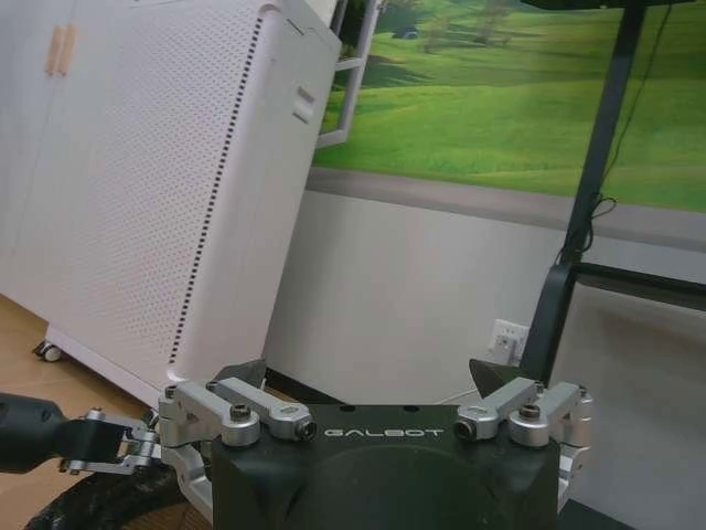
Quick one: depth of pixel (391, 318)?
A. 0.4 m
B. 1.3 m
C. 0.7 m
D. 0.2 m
B
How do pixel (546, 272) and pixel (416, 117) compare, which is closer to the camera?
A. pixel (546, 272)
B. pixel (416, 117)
A
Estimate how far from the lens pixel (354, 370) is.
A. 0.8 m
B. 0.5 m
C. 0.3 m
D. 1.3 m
D
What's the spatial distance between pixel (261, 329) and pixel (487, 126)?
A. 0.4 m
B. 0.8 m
B
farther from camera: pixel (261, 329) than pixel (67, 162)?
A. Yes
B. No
B
